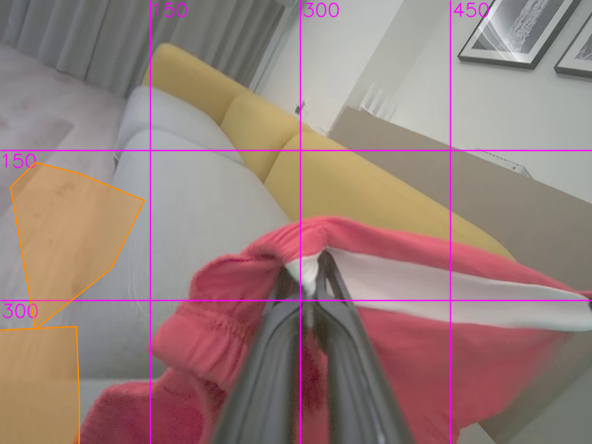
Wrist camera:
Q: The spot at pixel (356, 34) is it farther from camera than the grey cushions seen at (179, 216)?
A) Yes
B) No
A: A) Yes
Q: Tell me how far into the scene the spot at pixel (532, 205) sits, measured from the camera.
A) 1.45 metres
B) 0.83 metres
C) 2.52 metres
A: B) 0.83 metres
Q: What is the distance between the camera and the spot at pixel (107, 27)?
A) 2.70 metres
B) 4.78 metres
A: A) 2.70 metres
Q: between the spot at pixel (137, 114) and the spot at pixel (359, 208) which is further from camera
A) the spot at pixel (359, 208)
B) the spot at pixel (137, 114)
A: B) the spot at pixel (137, 114)
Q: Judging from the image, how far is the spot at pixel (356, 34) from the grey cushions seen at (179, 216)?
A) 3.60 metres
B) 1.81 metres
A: B) 1.81 metres
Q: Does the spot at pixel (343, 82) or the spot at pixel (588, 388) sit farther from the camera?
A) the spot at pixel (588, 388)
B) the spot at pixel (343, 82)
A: B) the spot at pixel (343, 82)
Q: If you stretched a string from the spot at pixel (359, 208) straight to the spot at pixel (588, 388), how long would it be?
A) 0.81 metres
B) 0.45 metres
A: A) 0.81 metres
